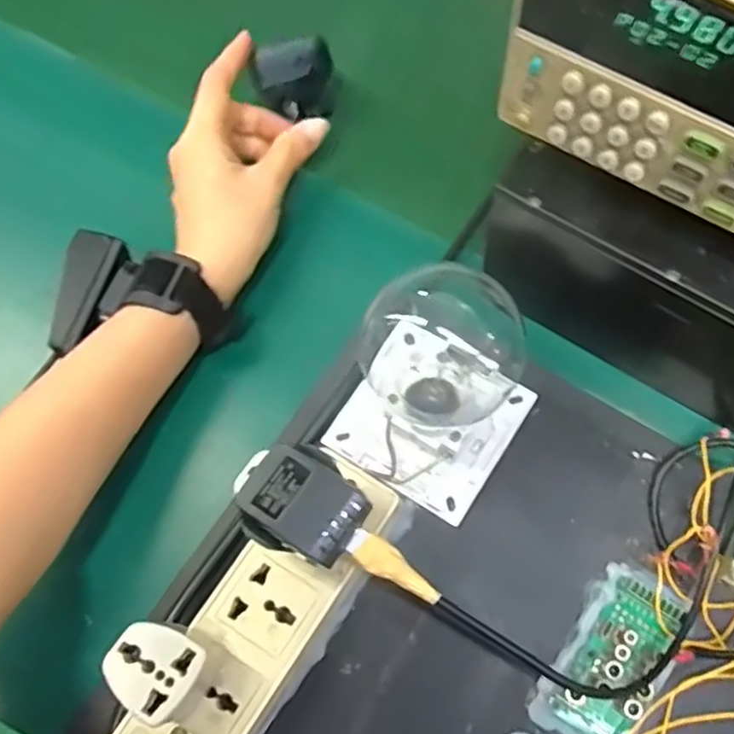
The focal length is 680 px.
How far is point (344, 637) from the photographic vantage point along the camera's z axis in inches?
13.43

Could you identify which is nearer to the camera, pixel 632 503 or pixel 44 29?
pixel 632 503

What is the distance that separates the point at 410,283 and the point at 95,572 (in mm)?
234

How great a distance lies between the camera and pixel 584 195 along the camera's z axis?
30.2 cm

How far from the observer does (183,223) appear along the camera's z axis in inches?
15.34

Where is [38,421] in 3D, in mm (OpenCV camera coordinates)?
(-147, 26, 325)

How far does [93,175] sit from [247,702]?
0.767 meters

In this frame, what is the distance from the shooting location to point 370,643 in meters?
0.340

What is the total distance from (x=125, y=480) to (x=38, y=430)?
0.068 meters

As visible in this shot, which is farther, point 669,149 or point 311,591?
point 311,591

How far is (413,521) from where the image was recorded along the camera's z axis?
359mm

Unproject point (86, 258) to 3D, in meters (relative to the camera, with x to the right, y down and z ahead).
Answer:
(-0.150, -0.058, 0.393)

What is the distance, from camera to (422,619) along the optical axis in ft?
1.121

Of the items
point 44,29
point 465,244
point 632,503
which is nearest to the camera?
point 632,503

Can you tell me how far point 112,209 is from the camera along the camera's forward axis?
3.119 feet

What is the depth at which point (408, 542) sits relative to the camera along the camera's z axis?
357mm

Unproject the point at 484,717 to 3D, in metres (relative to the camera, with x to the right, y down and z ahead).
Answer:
(0.058, 0.174, 0.321)

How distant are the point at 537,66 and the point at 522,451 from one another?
19.5 cm

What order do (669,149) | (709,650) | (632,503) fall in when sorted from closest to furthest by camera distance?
1. (669,149)
2. (709,650)
3. (632,503)

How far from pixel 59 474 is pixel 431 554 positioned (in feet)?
0.606

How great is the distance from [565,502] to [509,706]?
0.358 feet

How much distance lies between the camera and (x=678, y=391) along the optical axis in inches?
14.87

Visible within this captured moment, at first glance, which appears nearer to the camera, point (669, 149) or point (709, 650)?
point (669, 149)
